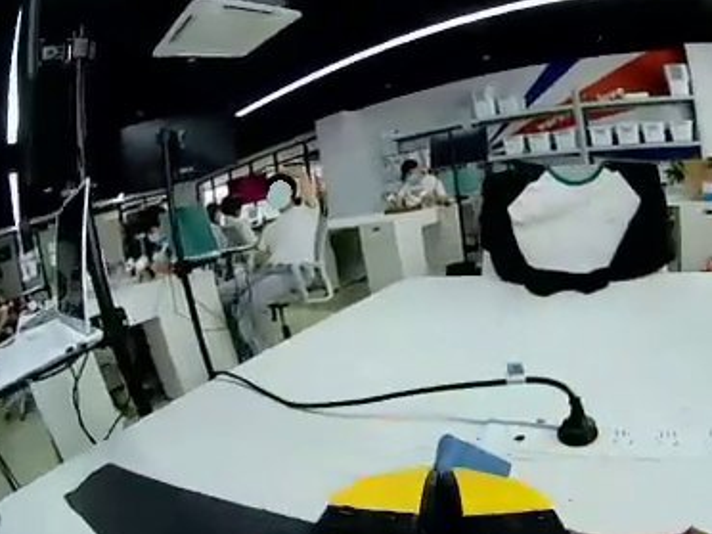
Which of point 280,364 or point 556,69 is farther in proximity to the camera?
point 556,69

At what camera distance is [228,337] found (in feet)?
7.257

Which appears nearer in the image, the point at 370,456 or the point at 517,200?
the point at 370,456

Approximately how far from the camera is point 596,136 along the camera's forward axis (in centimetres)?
388.3

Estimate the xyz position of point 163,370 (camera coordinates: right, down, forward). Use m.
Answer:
(-1.124, 0.559, 2.077)

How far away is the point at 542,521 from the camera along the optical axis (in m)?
0.066

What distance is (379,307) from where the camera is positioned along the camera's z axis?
850mm

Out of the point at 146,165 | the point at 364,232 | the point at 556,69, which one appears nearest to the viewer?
the point at 146,165

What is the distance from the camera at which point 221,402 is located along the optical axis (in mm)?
528

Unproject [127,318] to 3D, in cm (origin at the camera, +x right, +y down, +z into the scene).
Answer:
(-48.5, 9.8, 74.4)

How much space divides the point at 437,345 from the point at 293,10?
299.8 centimetres

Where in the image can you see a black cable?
(389,395)

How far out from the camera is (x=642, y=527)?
17.4 cm

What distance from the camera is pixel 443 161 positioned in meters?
3.716

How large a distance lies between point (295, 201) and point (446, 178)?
6.599 ft

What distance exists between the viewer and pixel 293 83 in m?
4.617

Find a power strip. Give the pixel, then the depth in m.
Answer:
[676,441], 0.236 m

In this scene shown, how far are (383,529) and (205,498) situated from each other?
33.1 centimetres

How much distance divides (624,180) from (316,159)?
261.72 inches

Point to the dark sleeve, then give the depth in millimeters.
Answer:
(198, 533), 269 millimeters
